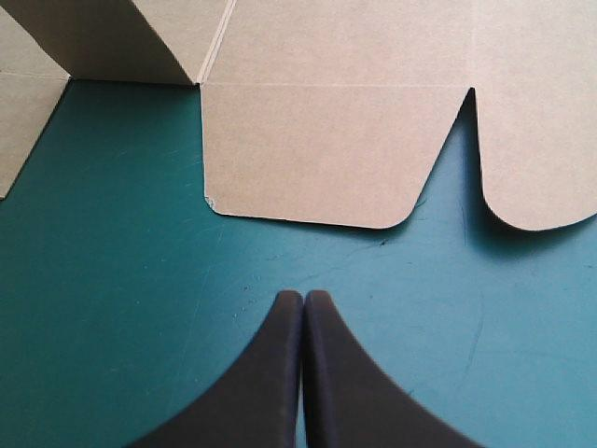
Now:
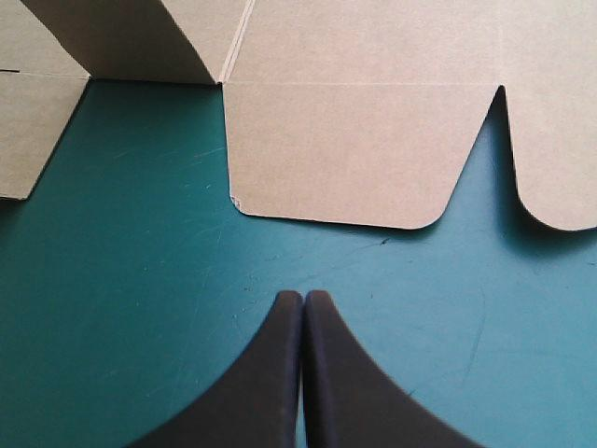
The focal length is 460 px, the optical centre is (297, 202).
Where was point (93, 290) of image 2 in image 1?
[92, 289]
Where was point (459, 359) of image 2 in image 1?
[457, 361]
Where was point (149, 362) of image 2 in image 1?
[148, 361]
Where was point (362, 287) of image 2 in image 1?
[361, 288]
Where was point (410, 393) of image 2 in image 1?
[410, 393]
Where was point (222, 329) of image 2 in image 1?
[221, 329]
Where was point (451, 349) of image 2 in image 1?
[449, 351]
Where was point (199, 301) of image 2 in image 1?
[198, 301]
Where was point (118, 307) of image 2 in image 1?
[116, 306]
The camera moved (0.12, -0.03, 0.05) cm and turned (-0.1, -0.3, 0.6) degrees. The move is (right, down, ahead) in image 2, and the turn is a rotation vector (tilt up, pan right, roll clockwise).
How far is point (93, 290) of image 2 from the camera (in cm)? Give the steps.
Same point in image 1: (92, 289)
Lens distortion: small
Corrected for the turn = (92, 289) rotated by (0.1, 0.3, -0.6) degrees = (96, 290)
Shift in x = 96 - 93 = 3 px, too small to triangulate
Estimated depth: about 25.9 cm
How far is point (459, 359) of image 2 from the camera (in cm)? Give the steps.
Same point in image 1: (457, 361)
Lens distortion: small
Corrected for the turn = (457, 361) rotated by (0.1, 0.3, -0.6) degrees = (461, 359)
Shift in x = 461 - 459 = 2 px, too small to triangulate
Estimated depth: about 21.8 cm
